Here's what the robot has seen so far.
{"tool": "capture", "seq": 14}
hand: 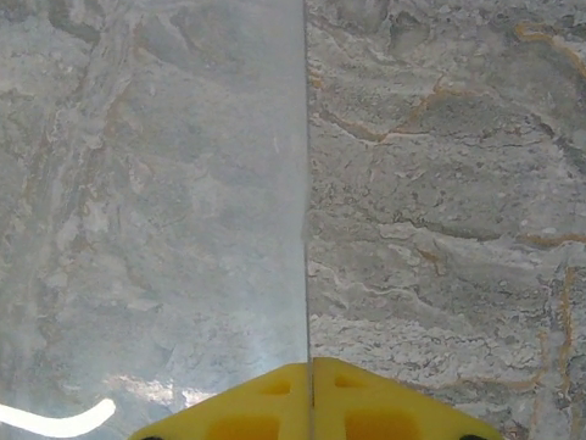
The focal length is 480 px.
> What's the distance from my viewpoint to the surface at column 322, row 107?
Close to 0.16 m.
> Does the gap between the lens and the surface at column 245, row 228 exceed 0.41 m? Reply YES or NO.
NO.
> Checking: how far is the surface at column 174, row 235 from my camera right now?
The depth is 0.19 m.
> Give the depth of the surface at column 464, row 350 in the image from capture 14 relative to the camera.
Roughly 0.16 m.
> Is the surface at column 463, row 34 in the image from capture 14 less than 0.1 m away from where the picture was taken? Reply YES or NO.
NO.
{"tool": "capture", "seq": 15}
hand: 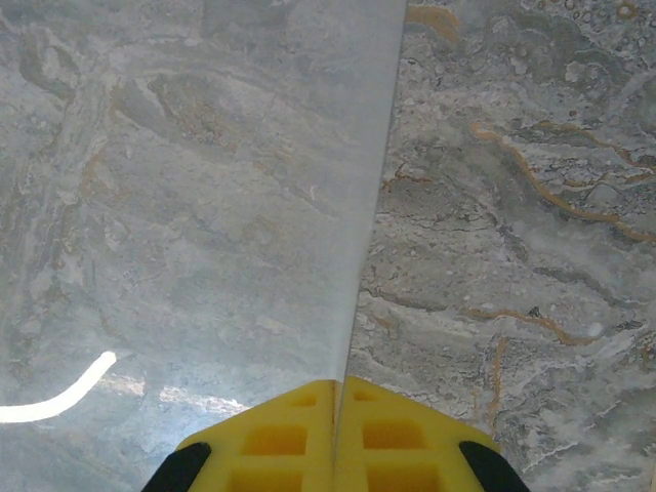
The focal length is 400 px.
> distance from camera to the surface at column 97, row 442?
0.18 m or so.
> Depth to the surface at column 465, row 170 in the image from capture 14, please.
I'd estimate 0.15 m.
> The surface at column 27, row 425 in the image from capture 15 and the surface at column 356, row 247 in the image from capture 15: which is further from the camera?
The surface at column 27, row 425 in the image from capture 15, by depth.
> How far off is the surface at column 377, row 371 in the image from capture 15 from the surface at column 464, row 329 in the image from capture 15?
Close to 0.04 m.
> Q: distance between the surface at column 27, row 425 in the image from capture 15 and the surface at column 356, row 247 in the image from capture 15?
Best guess: 0.18 m.
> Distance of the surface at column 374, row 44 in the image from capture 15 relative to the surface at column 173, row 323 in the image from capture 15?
0.13 m or so.
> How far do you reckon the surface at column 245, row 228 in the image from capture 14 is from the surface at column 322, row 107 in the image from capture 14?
About 0.05 m, straight-line.
